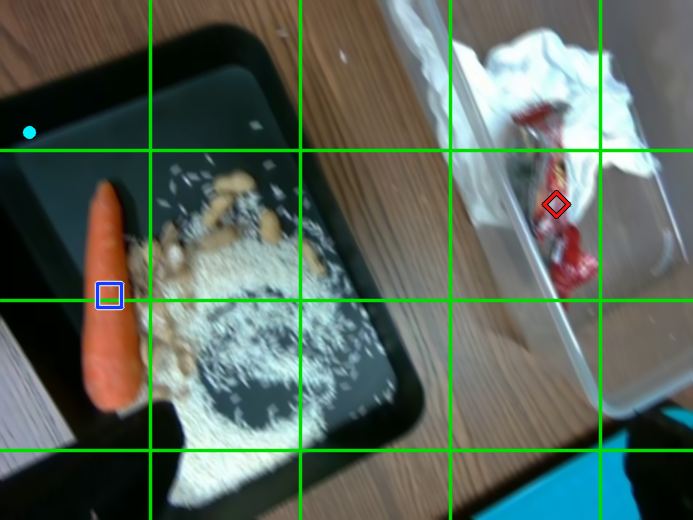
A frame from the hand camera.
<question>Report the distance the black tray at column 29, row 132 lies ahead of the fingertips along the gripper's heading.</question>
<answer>203 mm</answer>
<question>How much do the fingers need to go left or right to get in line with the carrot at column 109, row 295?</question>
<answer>Left by 172 mm</answer>
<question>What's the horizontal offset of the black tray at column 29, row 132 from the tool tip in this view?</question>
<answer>Left by 218 mm</answer>
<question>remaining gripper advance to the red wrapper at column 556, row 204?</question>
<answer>214 mm</answer>
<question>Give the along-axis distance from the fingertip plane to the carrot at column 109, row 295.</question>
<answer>162 mm</answer>
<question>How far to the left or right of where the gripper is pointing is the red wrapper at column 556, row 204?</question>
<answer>Right by 96 mm</answer>
